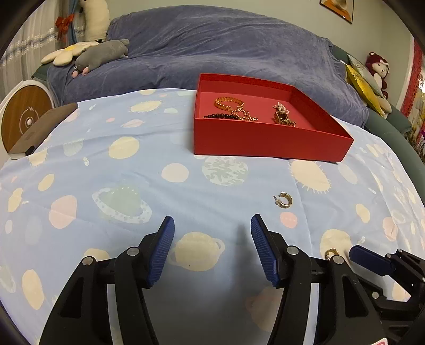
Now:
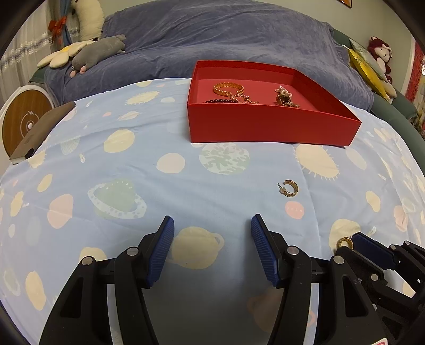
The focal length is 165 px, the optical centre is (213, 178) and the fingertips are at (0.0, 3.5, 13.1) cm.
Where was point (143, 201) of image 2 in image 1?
[149, 207]
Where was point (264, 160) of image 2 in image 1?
[261, 174]
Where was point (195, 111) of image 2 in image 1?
[200, 125]
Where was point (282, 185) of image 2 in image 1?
[278, 197]
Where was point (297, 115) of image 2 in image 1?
[293, 132]
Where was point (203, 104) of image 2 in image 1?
[209, 119]
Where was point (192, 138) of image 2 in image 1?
[195, 150]
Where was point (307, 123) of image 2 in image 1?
[302, 141]
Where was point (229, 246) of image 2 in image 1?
[229, 250]
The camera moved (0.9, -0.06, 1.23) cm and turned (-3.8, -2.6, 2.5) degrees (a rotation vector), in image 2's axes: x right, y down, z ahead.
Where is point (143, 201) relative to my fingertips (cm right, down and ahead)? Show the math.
Same point in image 1: (149, 207)
Lens distortion: small
Without the rotation = (149, 207) rotated by (3.8, 2.6, -2.5) degrees = (159, 198)
Parallax in x = 159 − 143 = 16 px
Pixels from centre = 159 − 213 = -54 px
Depth = (focal length × move right − pixels from centre × move ahead) ÷ parallax = (165 × 0.9 − (-54) × 1.23) ÷ 16 = (148.5 − (-66.42)) ÷ 16 = 214.92 ÷ 16 = 13.4 cm
Right of the camera ≈ -6.1 cm
Down from the camera ≈ 2.0 cm
From the fingertips = (right, down, depth) − fingertips = (-6.1, 2.0, 13.4) − (0.0, 3.5, 13.1) = (-6.1, -1.5, 0.3) cm
Between the fingers? no
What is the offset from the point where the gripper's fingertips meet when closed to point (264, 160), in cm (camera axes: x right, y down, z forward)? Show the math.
Same point in image 1: (261, 174)
Lens distortion: small
Without the rotation = (261, 174) rotated by (3.8, 2.6, -2.5) degrees = (269, 161)
Parallax in x = 269 − 264 = 5 px, too small to triangulate
Estimated depth ≈ 17.0 cm
Right of the camera ≈ 5.4 cm
Down from the camera ≈ -1.9 cm
From the fingertips = (right, down, depth) − fingertips = (5.4, -1.9, 17.0) − (0.0, 3.5, 13.1) = (5.4, -5.4, 3.9) cm
Between the fingers? no
